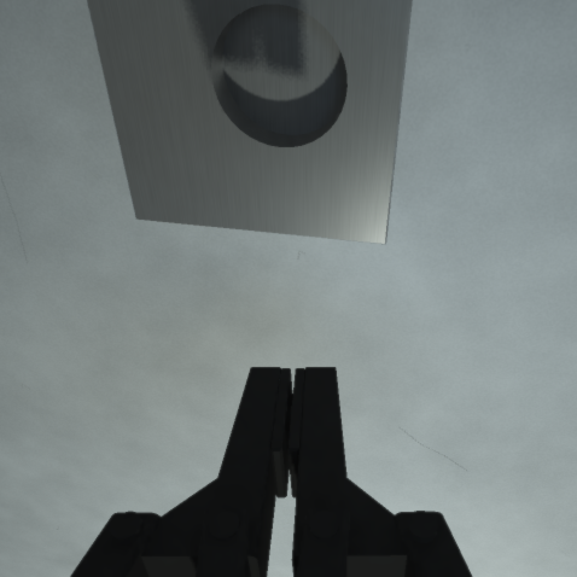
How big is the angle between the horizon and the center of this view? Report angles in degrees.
51°
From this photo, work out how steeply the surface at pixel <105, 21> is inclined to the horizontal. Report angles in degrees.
0°
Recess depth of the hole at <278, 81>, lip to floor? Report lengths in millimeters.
9 millimetres
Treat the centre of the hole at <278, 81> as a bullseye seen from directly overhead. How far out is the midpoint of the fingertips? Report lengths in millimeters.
55 millimetres
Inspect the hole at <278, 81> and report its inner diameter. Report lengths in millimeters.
33 millimetres
